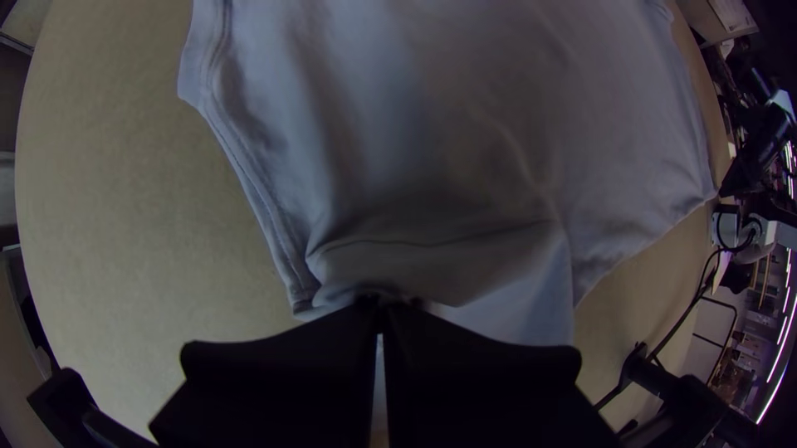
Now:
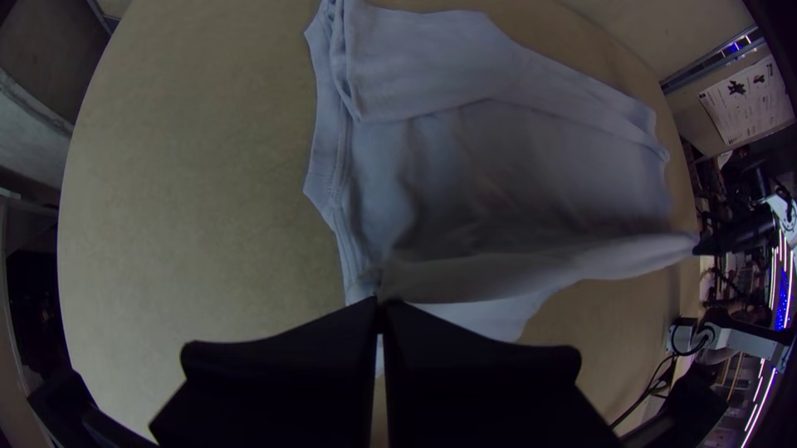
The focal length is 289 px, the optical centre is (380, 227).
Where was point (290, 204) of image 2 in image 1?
[171, 117]
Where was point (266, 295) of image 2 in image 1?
[165, 235]
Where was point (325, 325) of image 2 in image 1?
on the gripper
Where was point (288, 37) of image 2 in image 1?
out of view
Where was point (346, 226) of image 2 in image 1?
[227, 114]
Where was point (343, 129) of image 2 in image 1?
[218, 15]
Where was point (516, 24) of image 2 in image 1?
out of view
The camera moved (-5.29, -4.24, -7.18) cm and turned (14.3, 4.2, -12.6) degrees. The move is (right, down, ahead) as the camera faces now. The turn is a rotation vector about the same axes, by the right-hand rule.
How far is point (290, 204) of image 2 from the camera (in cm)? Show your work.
Match in image 1: (171, 117)
Lens distortion: too large to triangulate
Estimated depth ≈ 20.6 cm
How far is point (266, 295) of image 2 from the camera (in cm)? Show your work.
Match in image 1: (165, 235)
Lens distortion: too large to triangulate
Estimated depth ≈ 19.4 cm
